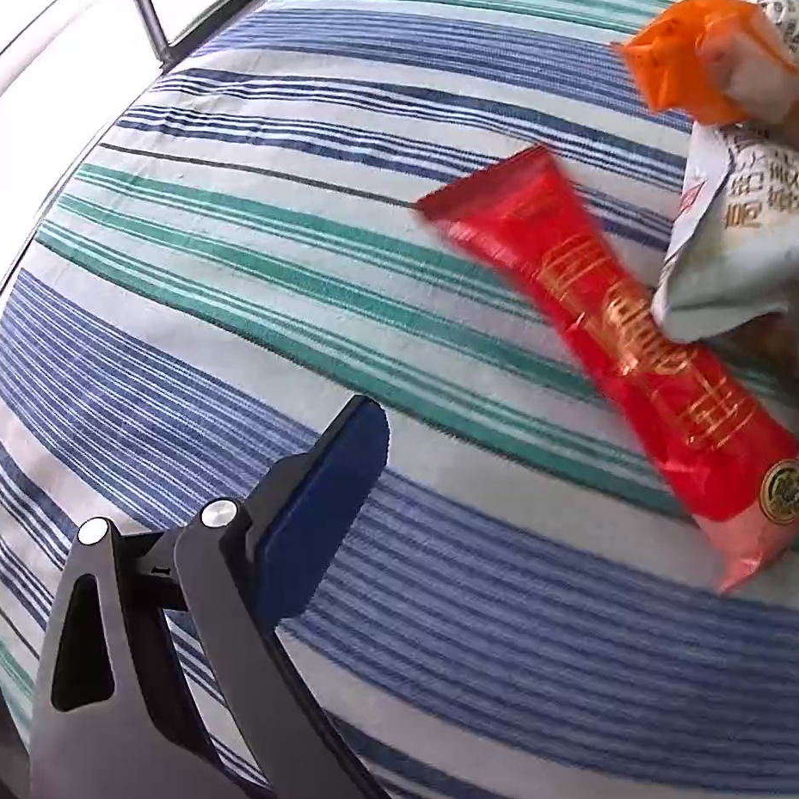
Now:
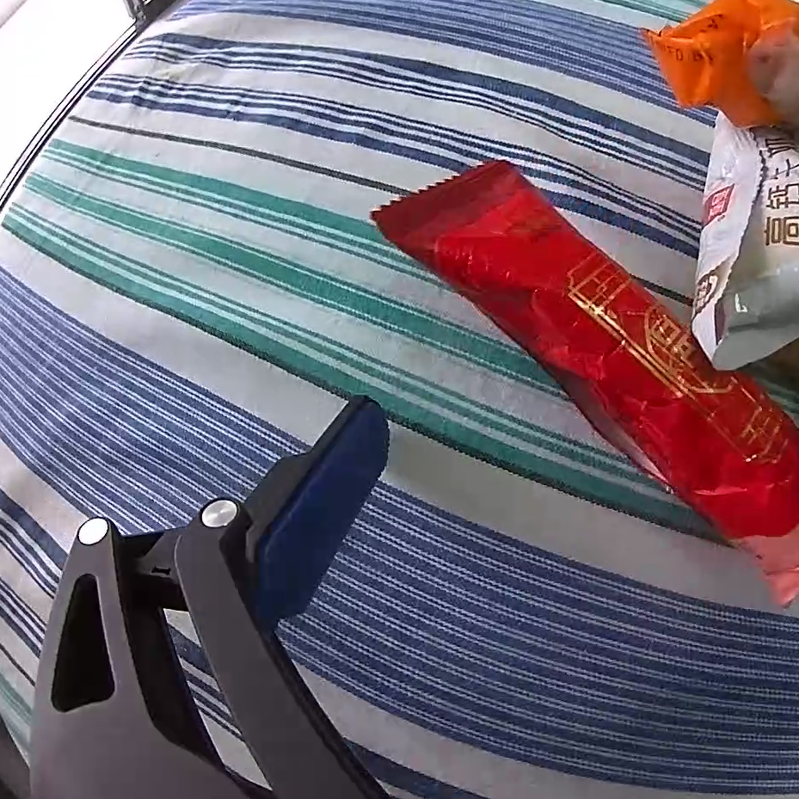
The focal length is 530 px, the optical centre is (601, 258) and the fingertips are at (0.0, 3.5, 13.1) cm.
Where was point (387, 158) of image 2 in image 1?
[391, 175]
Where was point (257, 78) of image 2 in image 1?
[274, 107]
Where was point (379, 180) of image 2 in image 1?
[383, 194]
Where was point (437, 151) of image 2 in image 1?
[436, 168]
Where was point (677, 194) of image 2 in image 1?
[659, 199]
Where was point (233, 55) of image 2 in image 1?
[252, 87]
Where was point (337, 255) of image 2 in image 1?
[342, 260]
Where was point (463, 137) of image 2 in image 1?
[460, 154]
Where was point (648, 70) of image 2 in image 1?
[633, 87]
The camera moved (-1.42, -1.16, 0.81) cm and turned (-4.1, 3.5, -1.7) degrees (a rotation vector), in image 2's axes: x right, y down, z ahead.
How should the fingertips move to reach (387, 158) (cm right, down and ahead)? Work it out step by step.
Match in image 1: (391, 175)
Lens distortion: significant, but it mostly cancels in the depth
Corrected for the turn = (391, 175) rotated by (4.1, -3.5, 1.7) degrees = (352, 126)
Disparity in x = 352 - 387 = -35 px
Pixels from centre = 352 - 601 = -249 px
Depth = (focal length × move right - pixels from centre × move ahead) / disparity = (530 × (-1.42) - (-249) × 0.81) / (-35) = (-752.6 - (-201.69)) / (-35) = -550.91 / (-35) = 15.7 cm
Right of the camera ≈ -6.8 cm
Down from the camera ≈ -3.2 cm
From the fingertips = (right, down, depth) - fingertips = (-6.8, -3.2, 15.7) - (0.0, 3.5, 13.1) = (-6.8, -6.7, 2.6) cm
Between the fingers? no
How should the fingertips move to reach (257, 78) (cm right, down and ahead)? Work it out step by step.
Match in image 1: (274, 107)
Lens distortion: too large to triangulate
Depth ≈ 16.9 cm
Right of the camera ≈ -13.7 cm
Down from the camera ≈ -7.1 cm
From the fingertips = (right, down, depth) - fingertips = (-13.7, -7.1, 16.9) - (0.0, 3.5, 13.1) = (-13.7, -10.6, 3.8) cm
Between the fingers? no
